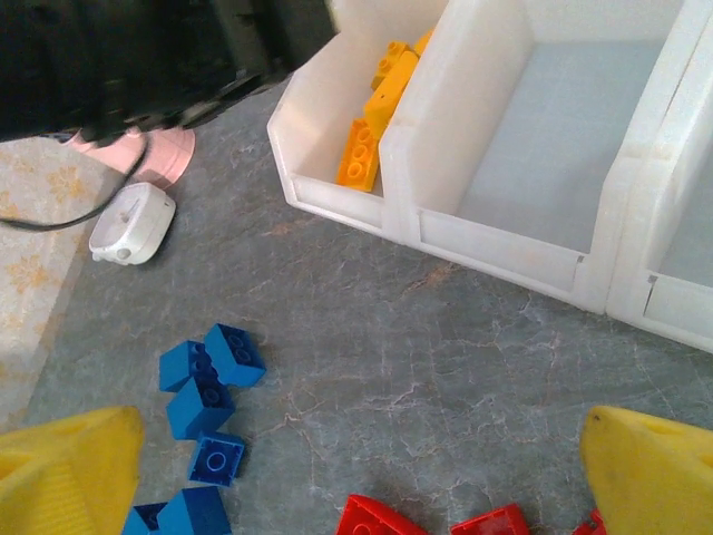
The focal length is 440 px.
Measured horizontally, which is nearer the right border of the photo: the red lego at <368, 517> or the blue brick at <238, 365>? The red lego
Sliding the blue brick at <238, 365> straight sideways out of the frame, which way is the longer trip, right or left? Right
